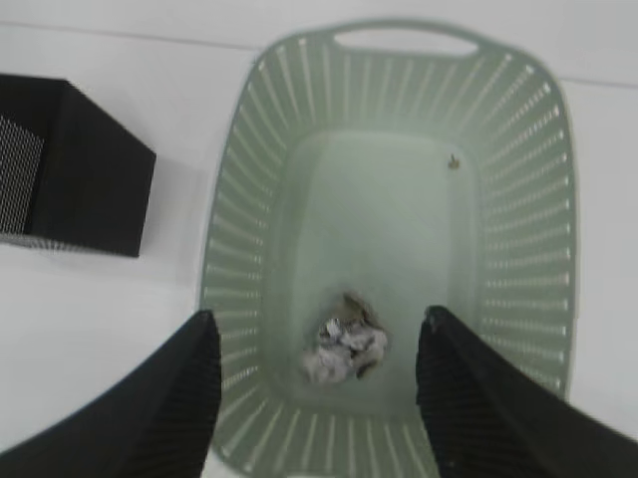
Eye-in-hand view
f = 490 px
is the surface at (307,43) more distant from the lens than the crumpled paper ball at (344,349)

nope

